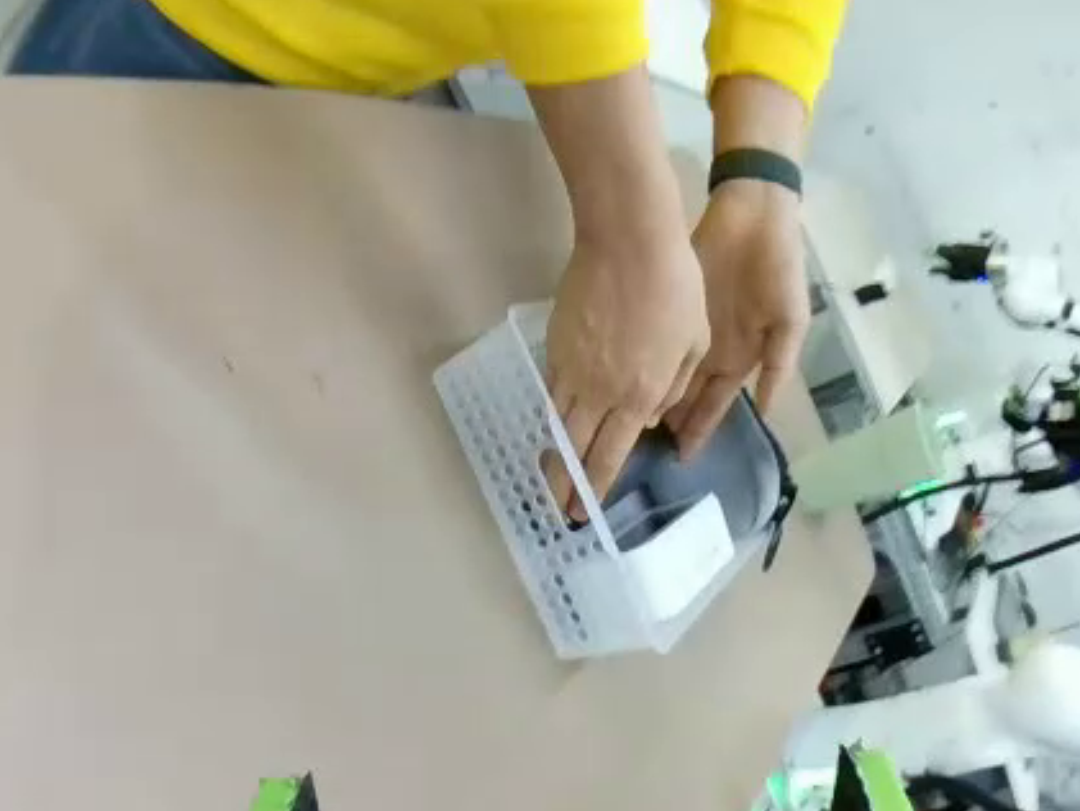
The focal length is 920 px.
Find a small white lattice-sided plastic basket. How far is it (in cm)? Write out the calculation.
Location: (583, 586)
Opposite edges: (446, 361), (686, 625)
Span in the image = √((686 - 446)² + (625 - 361)²) = 357 px
Physical span ≈ 21.3 cm
Depth = focal length × physical span / span in the image = 920 × 21.3 / 357 = 54.9 cm
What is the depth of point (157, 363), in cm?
39.7
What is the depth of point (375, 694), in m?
0.445
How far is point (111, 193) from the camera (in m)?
0.399
